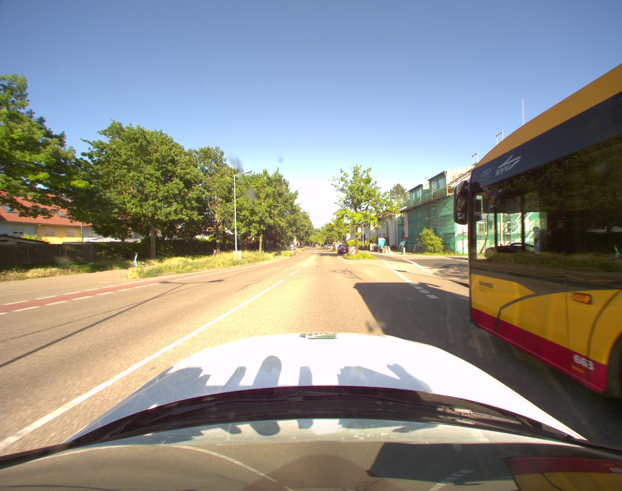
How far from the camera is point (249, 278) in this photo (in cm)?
1127

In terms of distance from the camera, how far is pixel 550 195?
2389 mm

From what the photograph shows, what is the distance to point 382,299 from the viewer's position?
21.3ft

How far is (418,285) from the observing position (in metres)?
8.42

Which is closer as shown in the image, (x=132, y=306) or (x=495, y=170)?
(x=495, y=170)

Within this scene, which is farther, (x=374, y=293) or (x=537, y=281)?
(x=374, y=293)

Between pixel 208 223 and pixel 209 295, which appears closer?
pixel 209 295

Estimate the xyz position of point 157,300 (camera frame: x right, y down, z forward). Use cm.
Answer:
(-488, 171, 717)

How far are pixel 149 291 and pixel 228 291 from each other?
3294 mm

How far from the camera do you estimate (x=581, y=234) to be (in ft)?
7.23

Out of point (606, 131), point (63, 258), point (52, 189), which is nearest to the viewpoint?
point (606, 131)

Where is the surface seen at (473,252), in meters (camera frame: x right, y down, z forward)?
(2.52, 0.13, 3.72)

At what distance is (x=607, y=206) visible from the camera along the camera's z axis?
7.31 ft

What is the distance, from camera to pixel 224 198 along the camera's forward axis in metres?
34.6

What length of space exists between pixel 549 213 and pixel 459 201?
141 centimetres

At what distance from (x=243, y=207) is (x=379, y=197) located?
16028 millimetres

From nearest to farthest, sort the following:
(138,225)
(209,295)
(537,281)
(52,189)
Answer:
(537,281) → (209,295) → (52,189) → (138,225)

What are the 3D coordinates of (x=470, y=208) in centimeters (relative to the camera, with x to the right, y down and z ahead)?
(247, -57, 371)

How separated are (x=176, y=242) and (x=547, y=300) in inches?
1365

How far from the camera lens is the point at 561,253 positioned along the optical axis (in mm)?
2307

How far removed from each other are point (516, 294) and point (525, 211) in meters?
1.00

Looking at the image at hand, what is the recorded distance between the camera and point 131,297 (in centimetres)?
787

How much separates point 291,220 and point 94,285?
1121 inches
